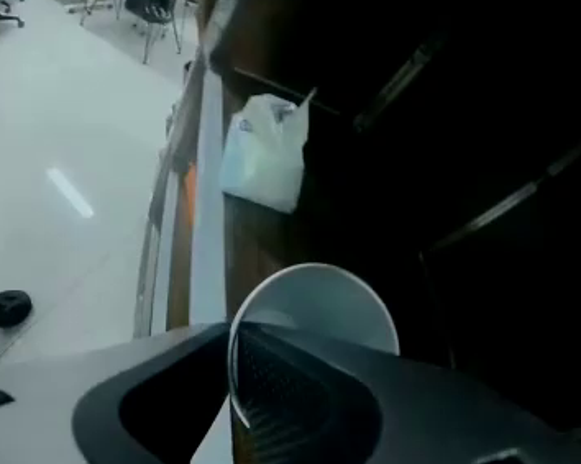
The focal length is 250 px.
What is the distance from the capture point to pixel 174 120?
48.5 cm

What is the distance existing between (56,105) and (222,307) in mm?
1470

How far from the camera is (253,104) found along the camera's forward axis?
0.271 metres

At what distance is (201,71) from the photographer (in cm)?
38.0

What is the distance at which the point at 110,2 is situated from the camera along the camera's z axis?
136.8 cm

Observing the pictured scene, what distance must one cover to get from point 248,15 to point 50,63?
5.385ft

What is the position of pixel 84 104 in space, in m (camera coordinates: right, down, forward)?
(-1.093, -0.670, 0.912)

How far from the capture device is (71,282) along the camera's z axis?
2.075ft

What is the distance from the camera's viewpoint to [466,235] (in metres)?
0.359

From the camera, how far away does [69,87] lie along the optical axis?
2.899 feet

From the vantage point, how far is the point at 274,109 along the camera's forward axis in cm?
27.6

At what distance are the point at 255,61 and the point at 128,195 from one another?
820 millimetres

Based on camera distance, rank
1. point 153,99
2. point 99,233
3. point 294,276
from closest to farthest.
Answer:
point 294,276 → point 99,233 → point 153,99

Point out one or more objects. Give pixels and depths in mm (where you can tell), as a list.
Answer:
- white plastic bag [265,154]: 234 mm
- white paper cup [327,299]

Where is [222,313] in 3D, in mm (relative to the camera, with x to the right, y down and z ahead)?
(-51, 65, 185)

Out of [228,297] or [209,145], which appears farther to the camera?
[209,145]

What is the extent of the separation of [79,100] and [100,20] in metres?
1.261

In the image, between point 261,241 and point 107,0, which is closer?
point 261,241
